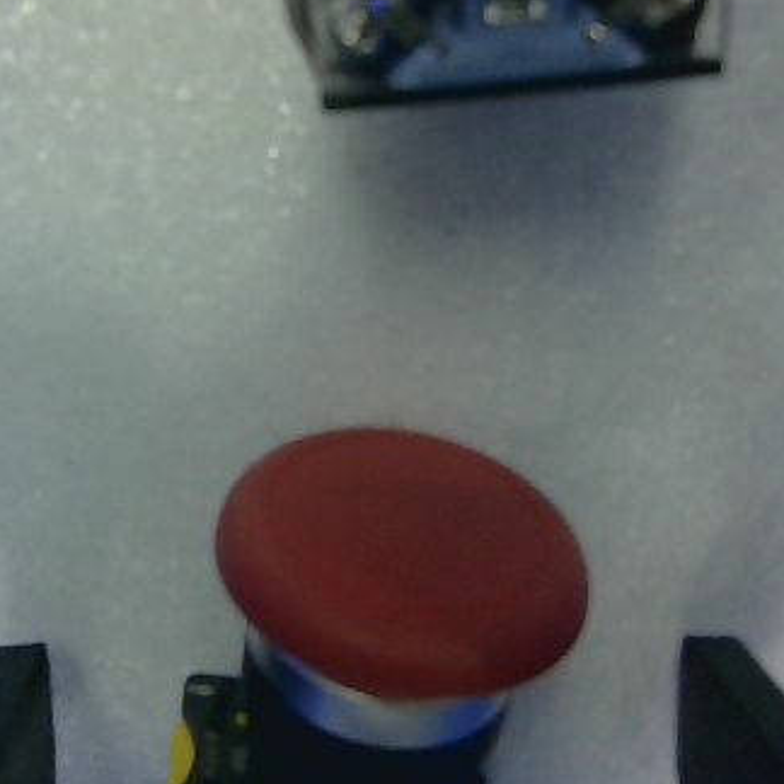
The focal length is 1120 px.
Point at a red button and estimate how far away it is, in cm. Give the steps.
Pixel: (395, 560)
Edge pixels: (218, 563), (584, 563)
Size in pixels = 584 - 218 = 366 px
Real size ≈ 4.2 cm
Distance = focal length × real size / size in pixels = 1120 × 4.2 / 366 = 12.9 cm
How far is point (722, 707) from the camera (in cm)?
13.9
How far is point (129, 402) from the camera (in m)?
0.14
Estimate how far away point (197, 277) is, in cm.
13.3
